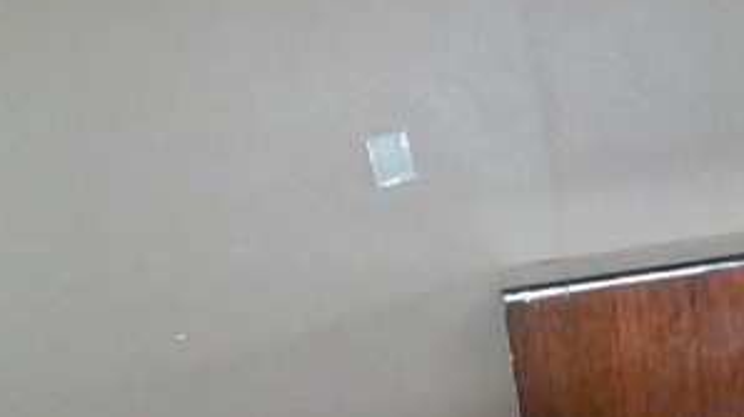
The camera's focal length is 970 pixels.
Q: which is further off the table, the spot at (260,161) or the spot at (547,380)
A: The spot at (547,380).
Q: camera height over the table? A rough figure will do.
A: 23 inches.
